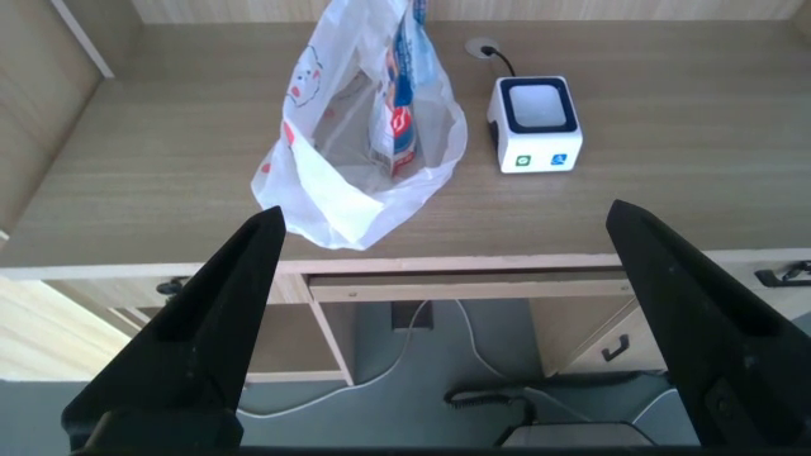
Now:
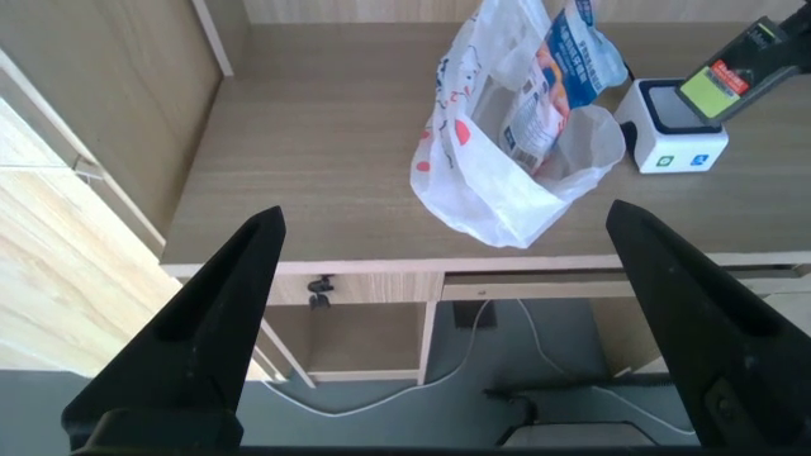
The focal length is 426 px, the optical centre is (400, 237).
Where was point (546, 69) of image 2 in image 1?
[390, 68]
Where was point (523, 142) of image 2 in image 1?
[375, 142]
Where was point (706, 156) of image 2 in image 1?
[564, 155]
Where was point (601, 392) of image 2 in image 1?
[533, 393]
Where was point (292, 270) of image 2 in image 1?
[131, 272]
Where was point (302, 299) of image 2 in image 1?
[162, 301]
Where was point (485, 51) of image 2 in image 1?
[331, 51]
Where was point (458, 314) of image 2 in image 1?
[394, 315]
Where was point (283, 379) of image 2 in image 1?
hidden
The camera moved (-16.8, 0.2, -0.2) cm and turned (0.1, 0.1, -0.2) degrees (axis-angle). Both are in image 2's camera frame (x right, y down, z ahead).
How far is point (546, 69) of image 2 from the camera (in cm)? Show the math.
Match in image 1: (390, 68)
Lens distortion: small
Without the rotation = (390, 68) rotated by (-0.1, -0.1, 0.2) degrees = (390, 69)
Parallax in x = 390 - 546 = -156 px
Pixels from centre = 390 - 400 = -10 px
Depth = (focal length * move right - pixels from centre * move ahead) / parallax = (426 * (-16.8) - (-10) * (-0.2)) / (-156) = (-7156.8 - 2) / (-156) = -7158.8 / (-156) = 45.9 cm
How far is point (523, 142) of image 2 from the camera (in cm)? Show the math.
Match in image 1: (375, 142)
Lens distortion: small
Without the rotation = (375, 142) rotated by (-0.1, -0.1, 0.2) degrees = (375, 143)
Parallax in x = 375 - 523 = -148 px
Pixels from centre = 375 - 400 = -25 px
Depth = (focal length * move right - pixels from centre * move ahead) / parallax = (426 * (-16.8) - (-25) * (-0.2)) / (-148) = (-7156.8 - 5) / (-148) = -7161.8 / (-148) = 48.4 cm
